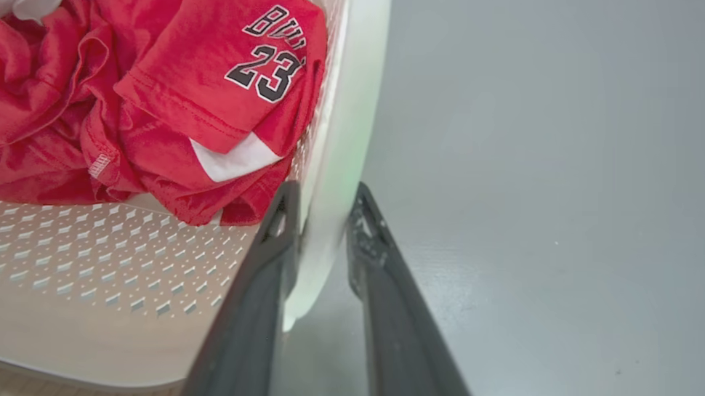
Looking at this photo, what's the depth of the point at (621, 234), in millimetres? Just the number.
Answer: 280
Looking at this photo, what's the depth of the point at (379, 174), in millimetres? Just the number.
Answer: 264
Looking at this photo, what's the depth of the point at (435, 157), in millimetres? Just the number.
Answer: 264
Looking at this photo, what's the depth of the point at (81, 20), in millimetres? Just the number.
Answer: 181
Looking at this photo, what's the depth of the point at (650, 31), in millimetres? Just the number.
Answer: 251
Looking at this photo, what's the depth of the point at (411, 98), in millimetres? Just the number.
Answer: 255
